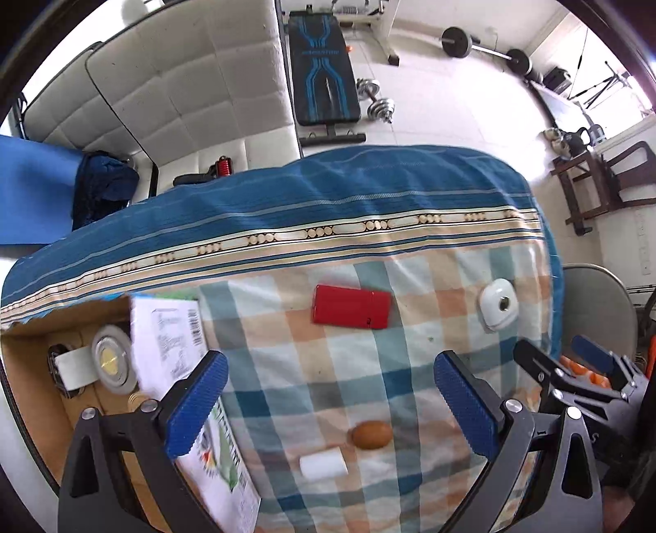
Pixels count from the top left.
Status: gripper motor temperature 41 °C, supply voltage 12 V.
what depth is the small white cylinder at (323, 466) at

approximately 195 mm

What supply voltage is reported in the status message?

12 V

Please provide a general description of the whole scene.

A wide-angle view shows a surface covered with a blue-bordered checked cloth, on which several small objects and an open cardboard box have been placed. Dark gripper jaws with blue pads extend into the view from the bottom. Beyond the surface are pale tufted seating, a padded exercise bench, dumbbells and a barbell on a light tiled floor.

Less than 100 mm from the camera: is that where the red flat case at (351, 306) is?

no

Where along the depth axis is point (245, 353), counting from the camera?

approximately 215 mm

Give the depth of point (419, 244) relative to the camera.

approximately 220 mm

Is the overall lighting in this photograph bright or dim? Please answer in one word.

Bright

